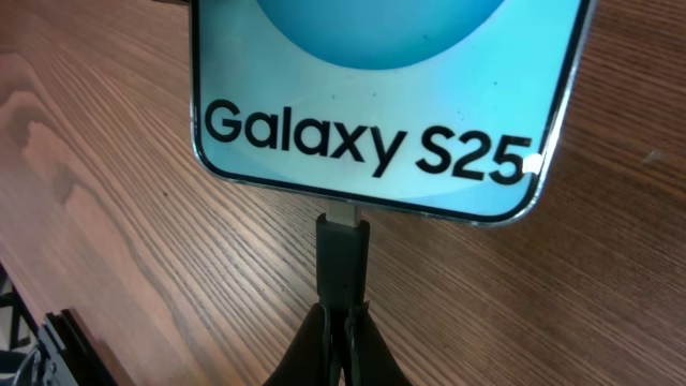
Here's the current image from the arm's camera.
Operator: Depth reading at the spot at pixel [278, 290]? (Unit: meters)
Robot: 0.231m
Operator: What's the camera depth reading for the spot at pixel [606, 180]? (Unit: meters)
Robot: 0.152m
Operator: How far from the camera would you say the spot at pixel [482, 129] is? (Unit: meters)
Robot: 0.062m
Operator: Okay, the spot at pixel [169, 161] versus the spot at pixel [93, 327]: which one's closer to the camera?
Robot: the spot at pixel [169, 161]
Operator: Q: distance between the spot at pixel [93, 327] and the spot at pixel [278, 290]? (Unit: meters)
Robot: 0.229m
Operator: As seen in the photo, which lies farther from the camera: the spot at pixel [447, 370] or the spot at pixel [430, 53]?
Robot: the spot at pixel [447, 370]
